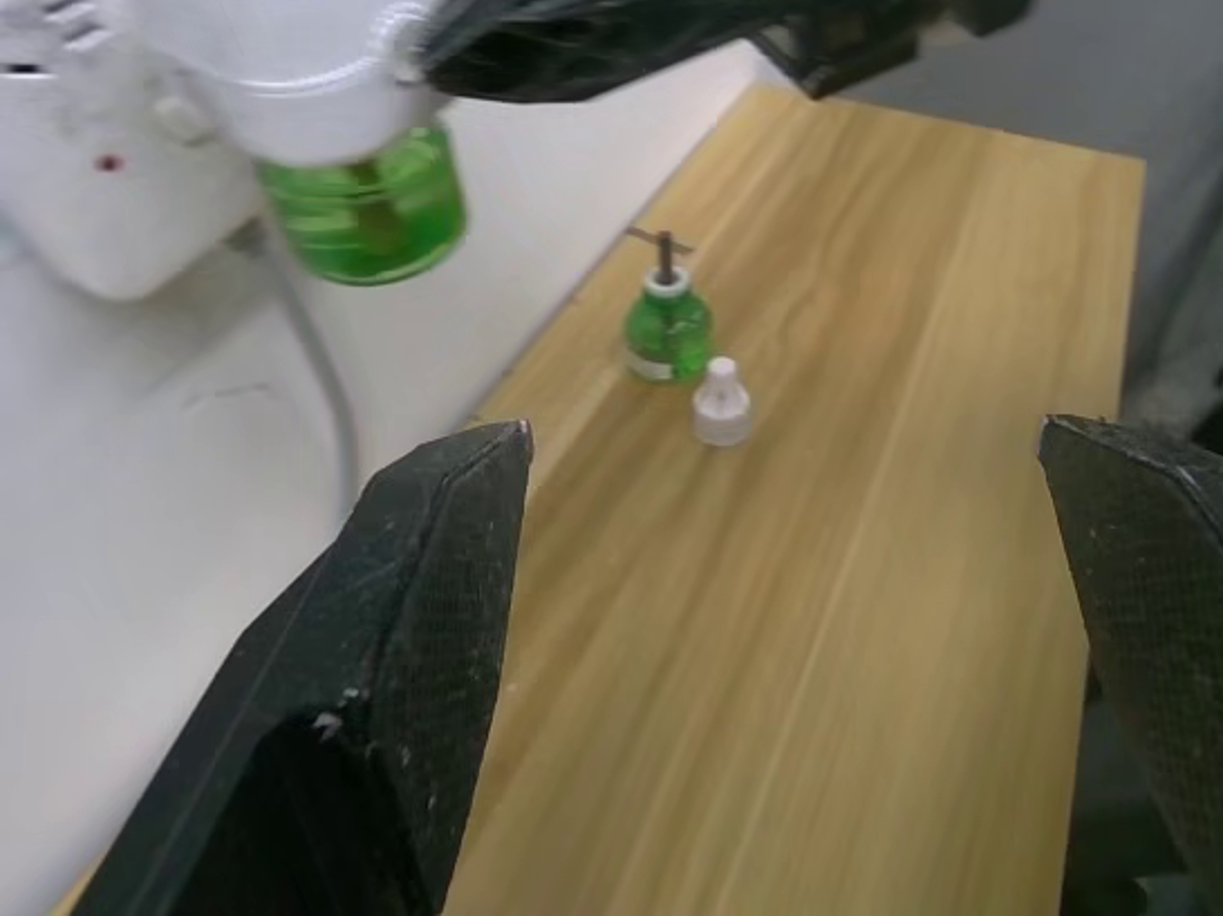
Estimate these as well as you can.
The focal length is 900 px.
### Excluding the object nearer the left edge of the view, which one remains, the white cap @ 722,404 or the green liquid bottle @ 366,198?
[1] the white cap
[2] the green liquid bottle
[1]

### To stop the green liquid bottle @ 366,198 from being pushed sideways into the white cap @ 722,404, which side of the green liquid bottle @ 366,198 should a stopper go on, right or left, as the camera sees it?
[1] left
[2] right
[2]

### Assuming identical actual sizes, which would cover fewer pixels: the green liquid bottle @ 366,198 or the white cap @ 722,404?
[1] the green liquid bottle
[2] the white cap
[2]

